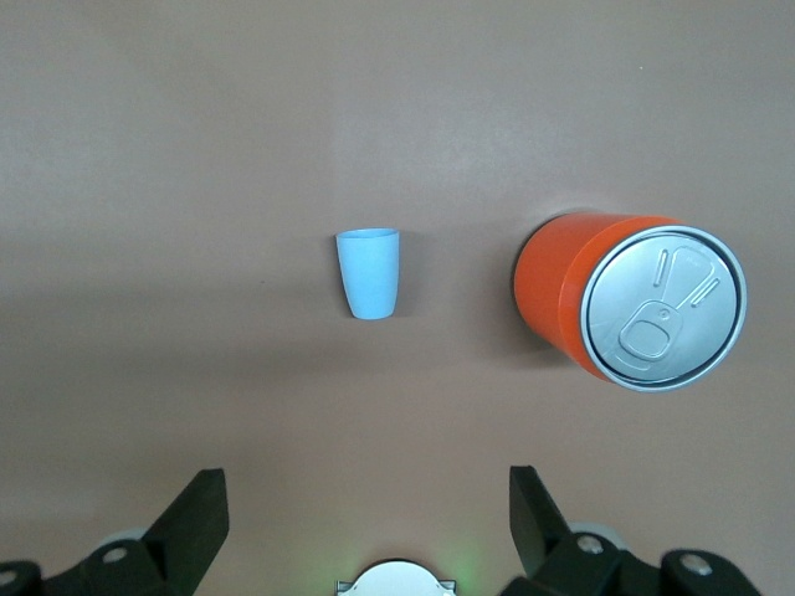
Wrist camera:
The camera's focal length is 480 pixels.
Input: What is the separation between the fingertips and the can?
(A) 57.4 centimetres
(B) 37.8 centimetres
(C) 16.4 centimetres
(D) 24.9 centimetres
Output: (B)
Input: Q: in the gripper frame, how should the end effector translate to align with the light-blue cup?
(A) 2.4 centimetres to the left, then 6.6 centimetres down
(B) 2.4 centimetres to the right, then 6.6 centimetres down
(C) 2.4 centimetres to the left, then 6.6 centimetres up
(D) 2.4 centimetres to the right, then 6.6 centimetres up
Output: (C)
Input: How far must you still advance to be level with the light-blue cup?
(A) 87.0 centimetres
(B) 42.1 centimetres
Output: (B)
